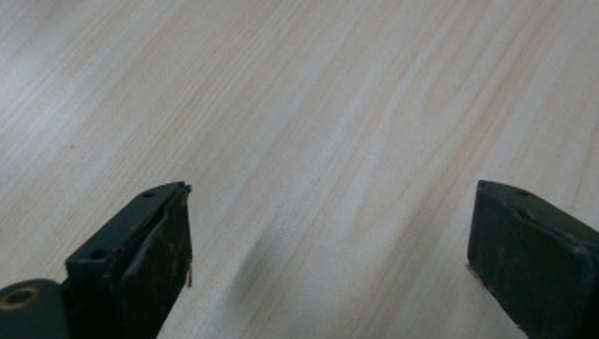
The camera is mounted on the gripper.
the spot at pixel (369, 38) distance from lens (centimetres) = 15.0
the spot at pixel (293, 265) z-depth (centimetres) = 11.9
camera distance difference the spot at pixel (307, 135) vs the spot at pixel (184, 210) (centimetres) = 4.2
